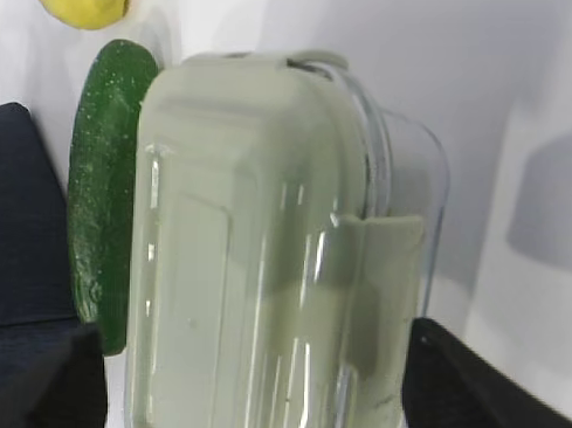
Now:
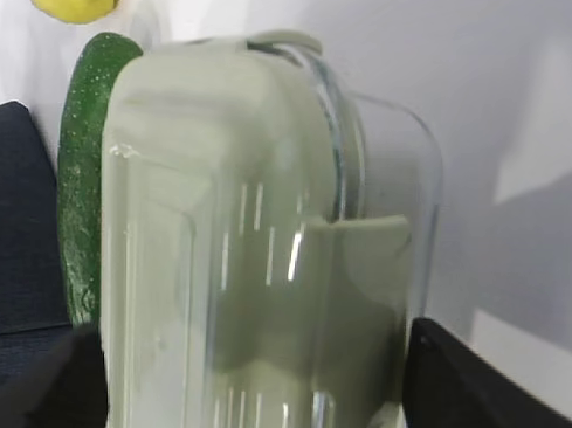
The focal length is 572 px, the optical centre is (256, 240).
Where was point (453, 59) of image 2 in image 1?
[451, 71]
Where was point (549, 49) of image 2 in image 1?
[534, 65]
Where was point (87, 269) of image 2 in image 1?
[95, 262]
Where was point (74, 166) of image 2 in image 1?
[86, 164]
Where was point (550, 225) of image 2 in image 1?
[534, 215]
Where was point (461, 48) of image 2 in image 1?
[458, 62]
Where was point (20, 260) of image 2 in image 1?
[25, 254]
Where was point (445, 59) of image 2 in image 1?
[443, 71]
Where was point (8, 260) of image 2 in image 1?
[14, 254]
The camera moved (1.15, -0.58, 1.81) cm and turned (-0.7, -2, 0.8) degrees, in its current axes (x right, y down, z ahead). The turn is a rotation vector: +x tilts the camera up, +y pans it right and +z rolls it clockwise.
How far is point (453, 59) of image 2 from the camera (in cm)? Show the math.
Match in image 1: (451, 71)
Lens distortion: small
Corrected for the turn = (451, 71) rotated by (0.7, 2, -0.8) degrees = (472, 58)
Disparity in x = 472 − 453 = 19 px
Pixels from centre = 472 − 256 = 216 px
Depth = (focal length × move right − pixels from centre × move ahead) / disparity = (572 × 1.15 − 216 × 1.81) / 19 = (657.8 − 390.96) / 19 = 266.84 / 19 = 14.0 cm
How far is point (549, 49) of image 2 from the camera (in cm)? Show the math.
Match in image 1: (534, 65)
Lens distortion: small
Corrected for the turn = (534, 65) rotated by (0.7, 2, -0.8) degrees = (558, 50)
Disparity in x = 558 − 549 = 9 px, too small to triangulate
Depth ≈ 12.3 cm
